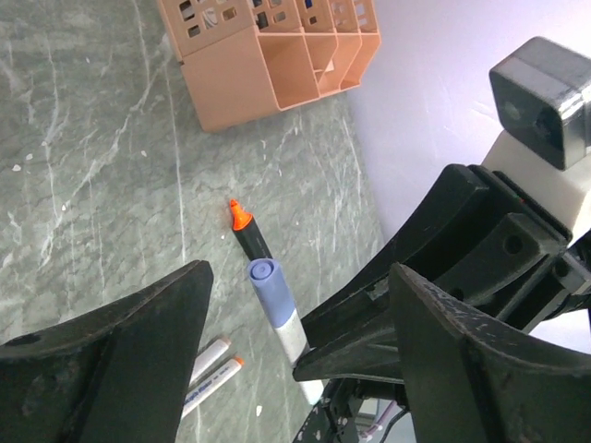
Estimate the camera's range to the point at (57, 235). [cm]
The distance between the lens and the point at (57, 235) is 26.5 cm.
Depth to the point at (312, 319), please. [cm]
The distance from the camera to the point at (312, 319) is 19.3 cm.
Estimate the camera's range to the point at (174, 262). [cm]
In camera coordinates, the point at (174, 262) has a depth of 34.0 cm.
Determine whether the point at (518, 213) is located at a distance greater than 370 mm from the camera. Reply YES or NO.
NO
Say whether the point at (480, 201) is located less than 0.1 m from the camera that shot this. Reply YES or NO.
NO
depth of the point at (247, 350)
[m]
The distance between the lens and the point at (247, 350) is 0.403 m.
